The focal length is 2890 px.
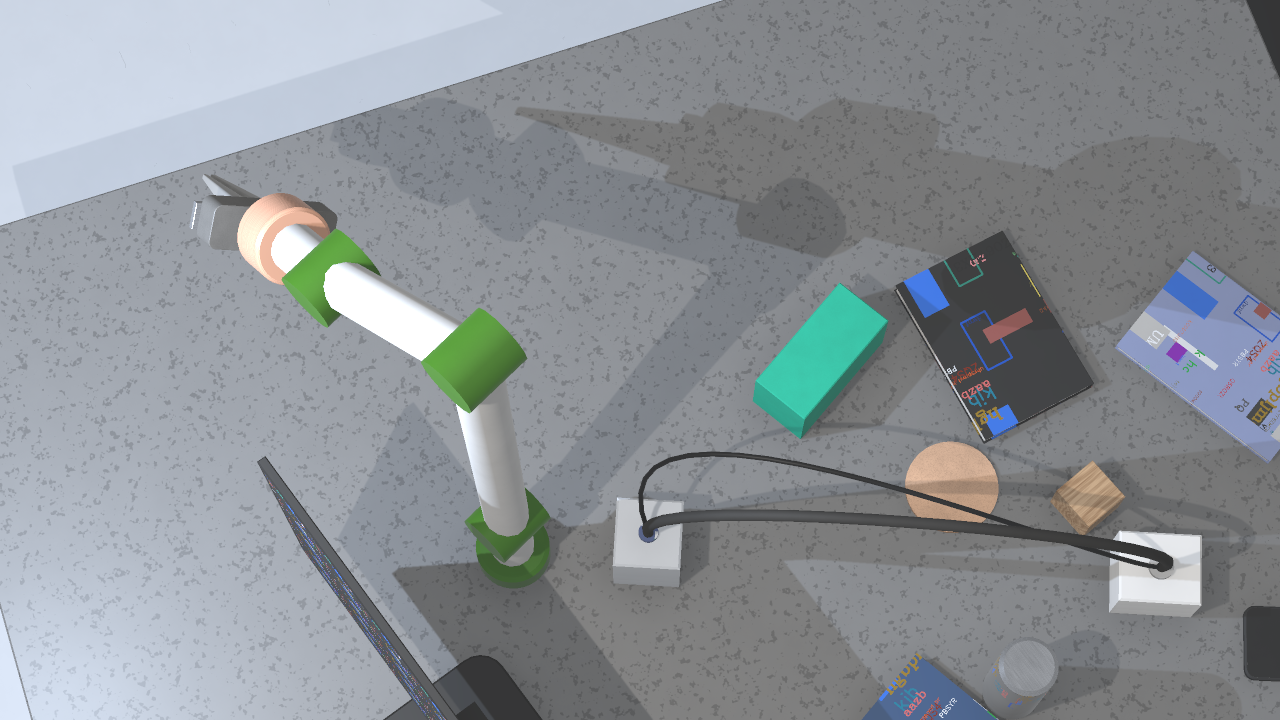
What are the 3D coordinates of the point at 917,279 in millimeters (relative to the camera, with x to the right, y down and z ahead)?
(265, -77, 2762)

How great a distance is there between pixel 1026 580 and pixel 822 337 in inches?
11.68

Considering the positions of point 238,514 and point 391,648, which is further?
point 238,514

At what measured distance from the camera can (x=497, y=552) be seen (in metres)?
2.550

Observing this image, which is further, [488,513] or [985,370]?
[985,370]

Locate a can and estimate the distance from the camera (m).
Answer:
(1020, 678), 2.535 m

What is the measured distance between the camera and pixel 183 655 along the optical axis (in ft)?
8.781

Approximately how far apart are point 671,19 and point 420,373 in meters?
0.436

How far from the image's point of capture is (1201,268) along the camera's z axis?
277.1cm

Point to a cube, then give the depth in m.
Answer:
[1087,498], 2.671 m

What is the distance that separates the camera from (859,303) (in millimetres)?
2694

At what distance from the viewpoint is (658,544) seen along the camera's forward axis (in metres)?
2.623

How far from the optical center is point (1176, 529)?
270.9 cm

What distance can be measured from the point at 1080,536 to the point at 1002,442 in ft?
1.035

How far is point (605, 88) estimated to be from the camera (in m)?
2.833

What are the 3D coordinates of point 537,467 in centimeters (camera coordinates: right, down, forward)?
(-9.7, 10.1, 272.6)

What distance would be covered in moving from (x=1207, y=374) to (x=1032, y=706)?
0.379 m

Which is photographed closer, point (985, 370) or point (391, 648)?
point (391, 648)

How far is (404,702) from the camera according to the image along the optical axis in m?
2.664
